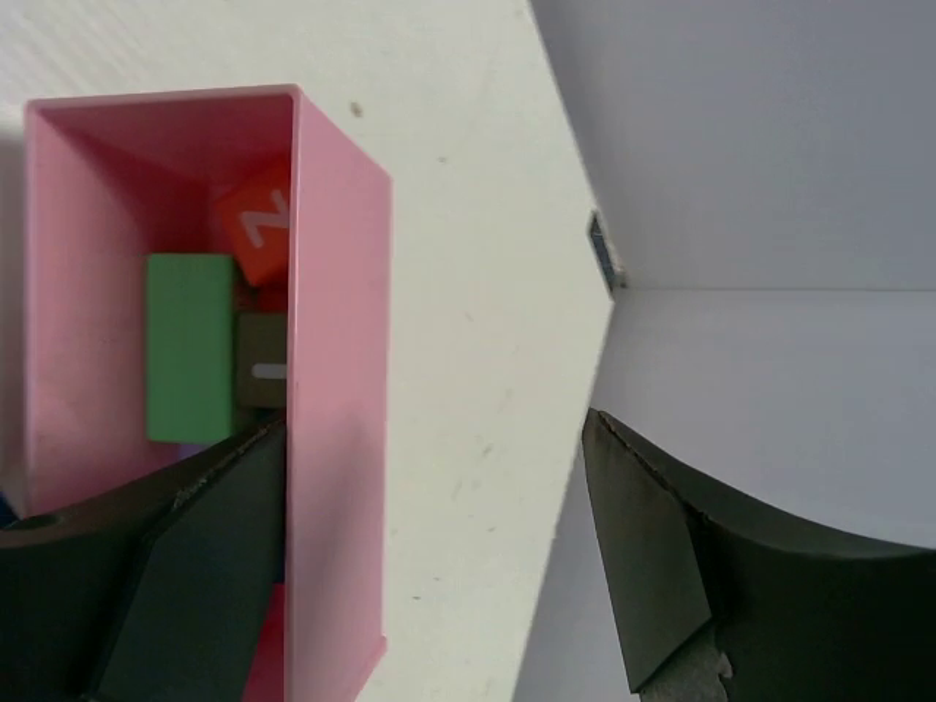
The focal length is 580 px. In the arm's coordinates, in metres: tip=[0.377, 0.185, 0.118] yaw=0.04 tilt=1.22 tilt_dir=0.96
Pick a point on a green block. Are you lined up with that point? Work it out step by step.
Green block: pixel (190, 285)
Spot straight below the gripper: (350, 413)
Offset right in the image ~ -0.024 m
Offset up in the image ~ 0.037 m
Image right, in the arm's axes = (cos(yaw), sin(yaw)) = (cos(0.04), sin(0.04)) = (0.999, 0.040)
Image up, in the arm's axes = (-sin(yaw), cos(yaw)) = (-0.040, 0.999)
Move = offset right * image right + offset up * image up = -0.024 * (0.999, 0.040) + 0.037 * (-0.040, 0.999) = (-0.025, 0.036) m
Goal = tip + move = (0.377, 0.185) + (-0.025, 0.036) = (0.352, 0.221) m
Length of the move = sqrt((-0.025)**2 + 0.036**2) = 0.044 m
Lined up (within 0.02 m)? 0.044 >= 0.02, so no
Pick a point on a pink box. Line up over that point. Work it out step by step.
Pink box: pixel (127, 171)
Spot straight below the gripper: (350, 413)
Offset right in the image ~ -0.033 m
Offset up in the image ~ 0.069 m
Image right, in the arm's axes = (cos(yaw), sin(yaw)) = (cos(0.04), sin(0.04)) = (0.999, 0.040)
Image up, in the arm's axes = (-sin(yaw), cos(yaw)) = (-0.040, 0.999)
Move = offset right * image right + offset up * image up = -0.033 * (0.999, 0.040) + 0.069 * (-0.040, 0.999) = (-0.036, 0.068) m
Goal = tip + move = (0.377, 0.185) + (-0.036, 0.068) = (0.341, 0.253) m
Length of the move = sqrt((-0.036)**2 + 0.068**2) = 0.077 m
Already lined up (within 0.02 m)? 0.077 >= 0.02, so no
